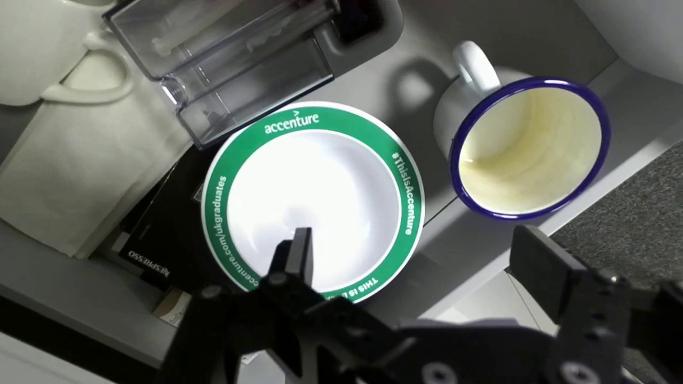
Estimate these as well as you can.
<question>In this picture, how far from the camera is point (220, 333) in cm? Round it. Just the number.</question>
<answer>9</answer>
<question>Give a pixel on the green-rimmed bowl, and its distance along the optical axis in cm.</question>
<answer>(320, 202), 29 cm</answer>
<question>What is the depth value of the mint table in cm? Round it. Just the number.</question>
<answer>Mint table not found.</answer>
